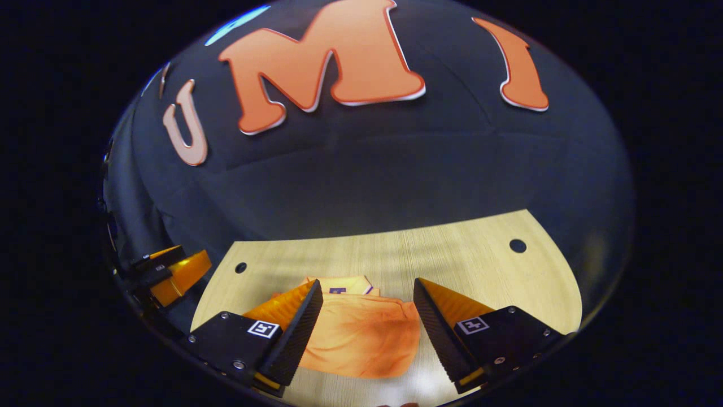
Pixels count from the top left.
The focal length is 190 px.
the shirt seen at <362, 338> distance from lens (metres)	0.249
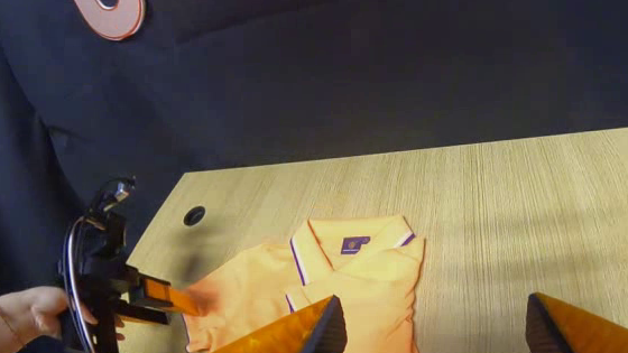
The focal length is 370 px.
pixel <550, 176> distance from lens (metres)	0.415
